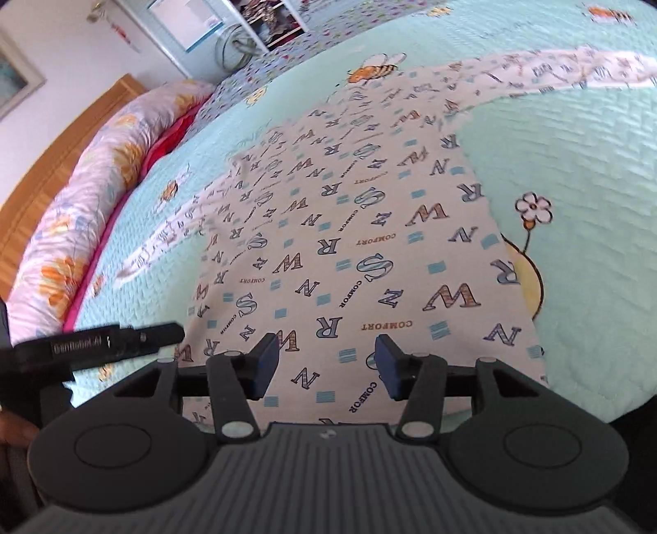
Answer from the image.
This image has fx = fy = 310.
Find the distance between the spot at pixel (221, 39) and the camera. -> 1.849m
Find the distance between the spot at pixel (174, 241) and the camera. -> 0.509m
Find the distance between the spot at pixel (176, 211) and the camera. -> 0.585m
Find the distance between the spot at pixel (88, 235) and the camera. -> 0.741m
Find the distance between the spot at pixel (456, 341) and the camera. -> 0.176m
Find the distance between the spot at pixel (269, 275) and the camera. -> 0.307m
